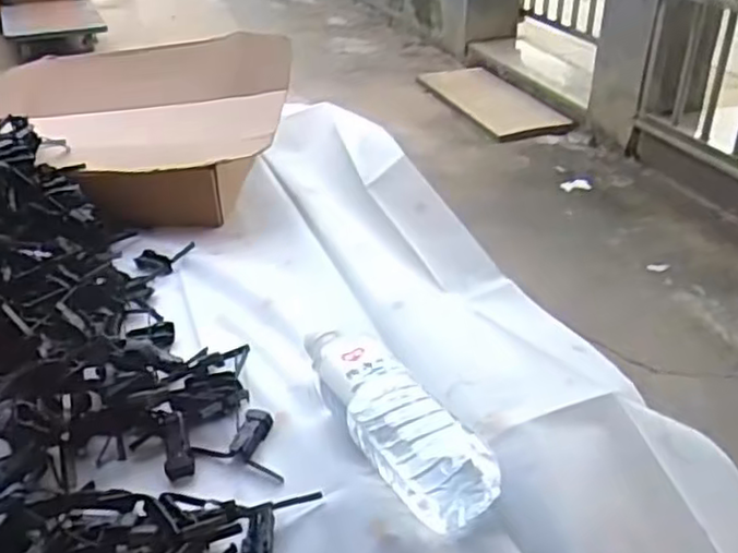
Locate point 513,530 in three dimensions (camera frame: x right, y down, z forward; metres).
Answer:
(0.093, 0.165, 0.507)

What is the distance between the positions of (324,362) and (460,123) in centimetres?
212.6

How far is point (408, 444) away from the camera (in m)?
0.526

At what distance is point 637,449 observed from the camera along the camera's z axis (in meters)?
0.551

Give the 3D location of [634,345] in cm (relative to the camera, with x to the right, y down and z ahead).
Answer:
(59.8, 15.3, 175.6)

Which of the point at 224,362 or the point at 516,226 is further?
the point at 516,226

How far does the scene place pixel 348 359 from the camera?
0.584 m

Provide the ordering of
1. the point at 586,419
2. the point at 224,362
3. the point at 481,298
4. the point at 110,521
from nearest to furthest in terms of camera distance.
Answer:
the point at 110,521, the point at 586,419, the point at 224,362, the point at 481,298

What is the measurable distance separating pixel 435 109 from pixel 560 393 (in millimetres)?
2255

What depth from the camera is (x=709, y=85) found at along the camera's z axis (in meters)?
2.193

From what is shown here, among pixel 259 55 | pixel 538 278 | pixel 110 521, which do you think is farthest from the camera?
pixel 538 278

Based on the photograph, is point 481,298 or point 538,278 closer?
point 481,298

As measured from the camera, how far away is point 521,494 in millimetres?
519

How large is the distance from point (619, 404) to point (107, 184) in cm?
61.7

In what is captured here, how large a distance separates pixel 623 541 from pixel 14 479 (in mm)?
432

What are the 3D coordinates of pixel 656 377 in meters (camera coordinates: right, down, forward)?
(0.534, 0.187, 1.454)

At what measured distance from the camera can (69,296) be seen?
0.681m

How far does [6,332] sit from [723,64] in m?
2.037

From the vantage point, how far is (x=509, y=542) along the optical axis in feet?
1.655

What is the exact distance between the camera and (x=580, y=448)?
21.54 inches

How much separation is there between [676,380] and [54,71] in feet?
3.895

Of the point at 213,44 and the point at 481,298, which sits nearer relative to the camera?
the point at 481,298

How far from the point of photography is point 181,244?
851 millimetres
